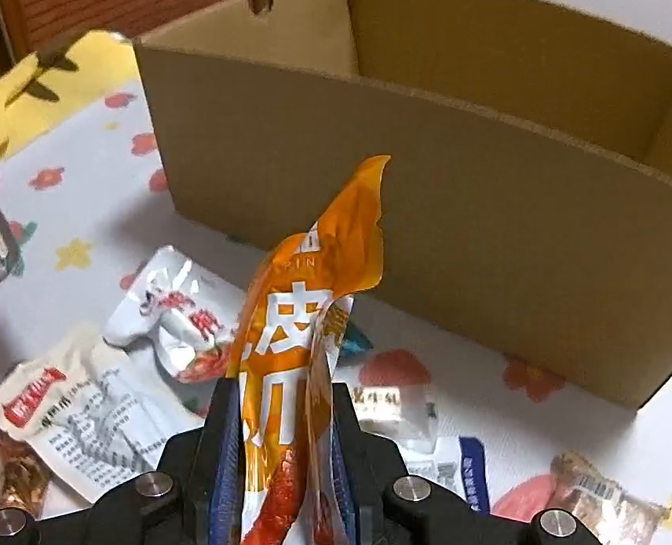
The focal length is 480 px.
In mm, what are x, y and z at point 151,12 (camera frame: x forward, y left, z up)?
(899, 393, 577)

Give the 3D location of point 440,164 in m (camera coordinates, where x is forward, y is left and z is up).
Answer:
(0.175, -0.039, 0.040)

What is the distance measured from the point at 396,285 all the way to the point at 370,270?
0.388ft

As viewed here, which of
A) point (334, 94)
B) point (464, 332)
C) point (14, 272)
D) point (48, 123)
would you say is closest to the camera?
point (334, 94)

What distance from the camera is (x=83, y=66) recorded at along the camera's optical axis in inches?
24.71

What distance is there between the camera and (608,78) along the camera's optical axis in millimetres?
306

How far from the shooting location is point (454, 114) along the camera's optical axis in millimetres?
157

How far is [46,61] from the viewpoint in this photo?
0.626 m

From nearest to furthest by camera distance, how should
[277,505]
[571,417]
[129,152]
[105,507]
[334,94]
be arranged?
1. [105,507]
2. [277,505]
3. [334,94]
4. [571,417]
5. [129,152]

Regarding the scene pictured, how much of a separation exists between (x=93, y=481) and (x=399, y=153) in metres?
0.186

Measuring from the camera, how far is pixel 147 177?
335 millimetres

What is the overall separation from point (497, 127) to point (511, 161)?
0.043ft

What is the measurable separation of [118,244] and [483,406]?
0.760 ft

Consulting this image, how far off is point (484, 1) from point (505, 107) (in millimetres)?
90

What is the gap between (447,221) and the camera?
0.192 m

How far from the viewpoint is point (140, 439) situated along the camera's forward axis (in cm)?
17.9

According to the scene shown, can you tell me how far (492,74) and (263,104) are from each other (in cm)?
24.2

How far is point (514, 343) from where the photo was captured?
0.715 ft

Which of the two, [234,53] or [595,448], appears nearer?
[595,448]

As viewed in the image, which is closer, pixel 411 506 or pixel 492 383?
pixel 411 506

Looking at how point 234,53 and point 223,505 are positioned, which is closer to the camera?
point 223,505

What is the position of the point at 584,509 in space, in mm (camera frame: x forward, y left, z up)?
(169, -109, -100)

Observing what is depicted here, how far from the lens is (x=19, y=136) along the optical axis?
59.3cm
